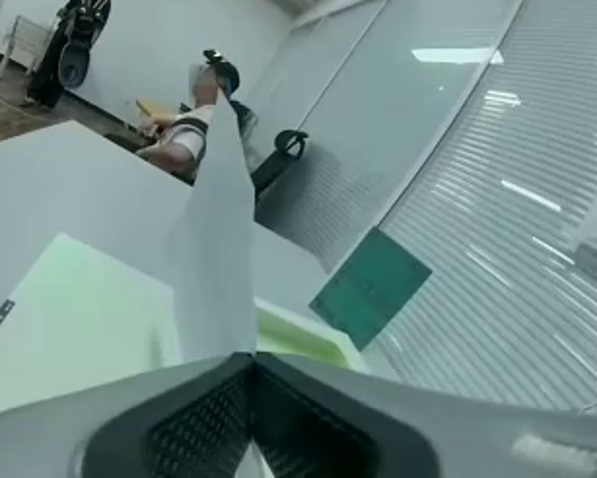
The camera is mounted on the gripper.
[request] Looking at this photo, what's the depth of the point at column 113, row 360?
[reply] Around 27.3 cm
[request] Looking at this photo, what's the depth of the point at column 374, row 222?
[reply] Around 102.0 cm
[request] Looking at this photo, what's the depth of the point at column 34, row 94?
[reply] Around 211.6 cm
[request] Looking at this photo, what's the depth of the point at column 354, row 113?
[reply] Around 140.6 cm
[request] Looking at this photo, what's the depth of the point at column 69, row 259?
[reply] Around 33.0 cm
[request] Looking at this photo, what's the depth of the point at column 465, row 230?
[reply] Around 76.1 cm
